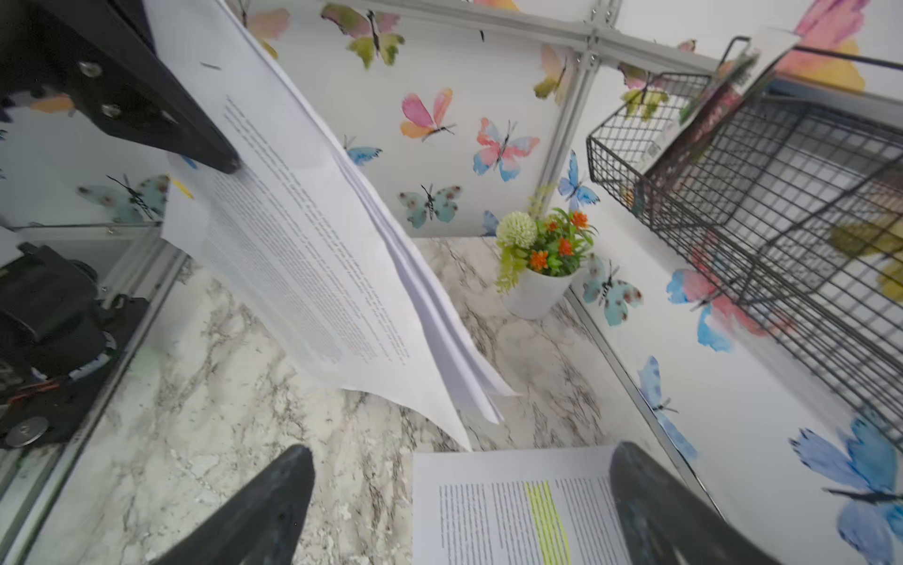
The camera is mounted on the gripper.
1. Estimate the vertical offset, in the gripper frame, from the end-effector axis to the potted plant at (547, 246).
Down: 8.9 centimeters.
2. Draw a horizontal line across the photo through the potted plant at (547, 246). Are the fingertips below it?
Yes.
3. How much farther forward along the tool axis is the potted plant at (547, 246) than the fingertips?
Roughly 40.7 centimeters.
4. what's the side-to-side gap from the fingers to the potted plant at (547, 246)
Right: 14.3 centimeters.
